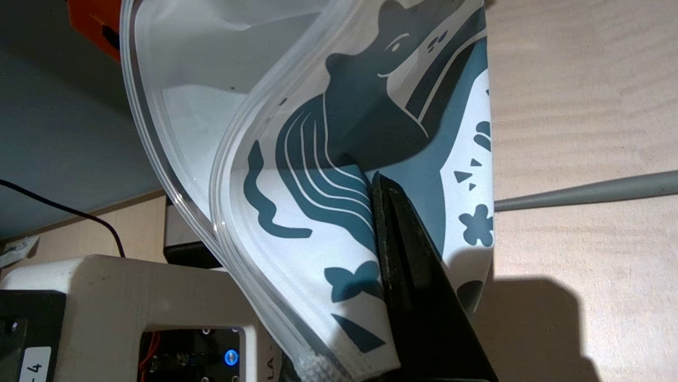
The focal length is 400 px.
pixel (34, 22) depth: 0.757 metres
the handle at pixel (610, 190) distance to camera: 0.194 metres
camera distance difference pixel (124, 166) vs pixel (13, 23): 0.443 metres
depth reading for pixel (118, 336): 0.224 metres
